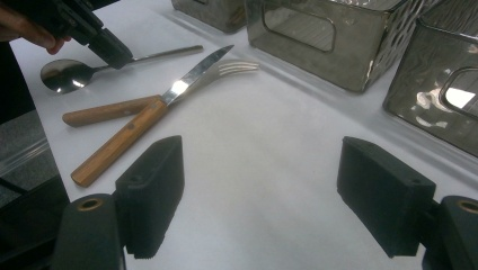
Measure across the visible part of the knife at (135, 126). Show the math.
Physical size ≈ 18.8 cm
Edges: (76, 183), (218, 49)
Size in the image = √((218 − 76)² + (183 − 49)²) = 195 px
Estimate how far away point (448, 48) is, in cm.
14.6
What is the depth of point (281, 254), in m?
0.149
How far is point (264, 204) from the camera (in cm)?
17.1
